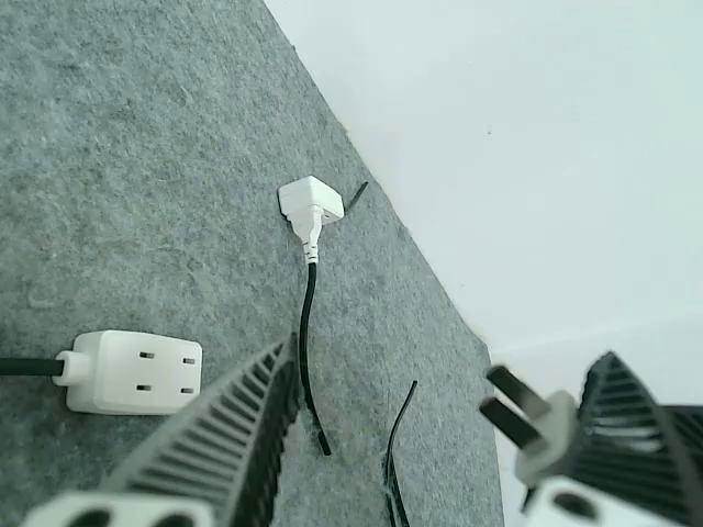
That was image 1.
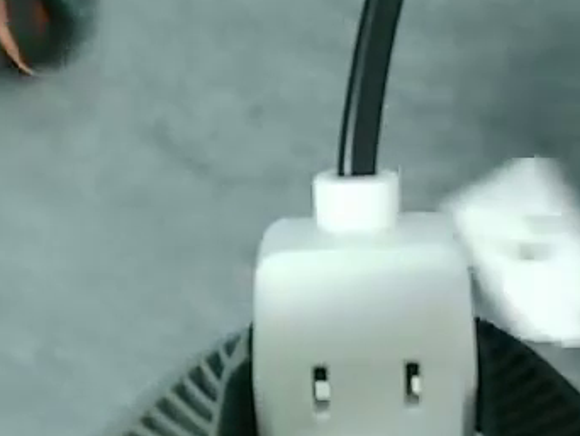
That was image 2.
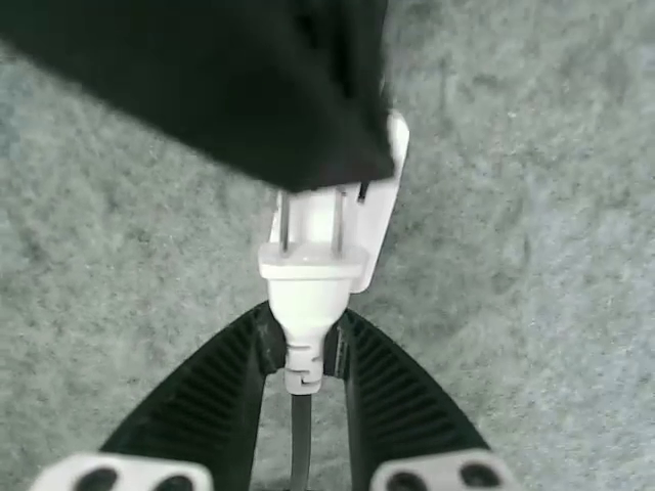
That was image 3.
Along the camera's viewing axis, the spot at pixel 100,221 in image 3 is 13.9 centimetres out.
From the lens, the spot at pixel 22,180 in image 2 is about 25.8 centimetres away.
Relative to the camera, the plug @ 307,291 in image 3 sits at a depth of 11.0 centimetres.
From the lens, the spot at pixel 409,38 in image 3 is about 11.8 centimetres away.
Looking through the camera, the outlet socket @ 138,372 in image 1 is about 18.1 centimetres away.
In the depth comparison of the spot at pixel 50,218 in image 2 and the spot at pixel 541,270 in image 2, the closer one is the spot at pixel 541,270 in image 2.
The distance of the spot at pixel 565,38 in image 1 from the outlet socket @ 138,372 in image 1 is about 40.9 centimetres.
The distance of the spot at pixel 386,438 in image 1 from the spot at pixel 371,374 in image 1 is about 4.8 centimetres.
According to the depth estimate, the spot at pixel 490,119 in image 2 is 23.8 centimetres from the camera.
